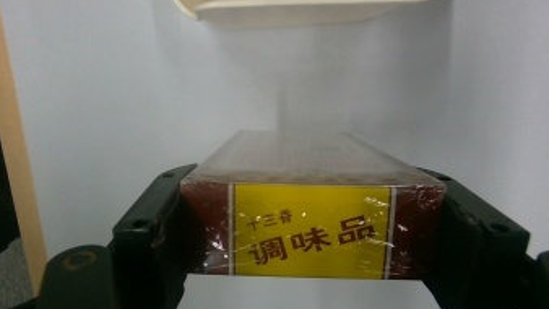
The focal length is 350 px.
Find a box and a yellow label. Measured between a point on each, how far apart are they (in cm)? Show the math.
Box: pixel (307, 207), depth ≈ 7.8 cm
Yellow label: pixel (311, 228), depth ≈ 7.9 cm
Gap across the image ≈ 0.5 cm
Depth gap = 7.9 - 7.8 = 0.1 cm
Distance = sqrt(gap across the image^2 + depth gap^2) = sqrt(0.5^2 + 0.1^2) = 0.5 cm
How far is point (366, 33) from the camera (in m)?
0.247
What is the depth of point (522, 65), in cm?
25.0
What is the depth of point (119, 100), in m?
0.259
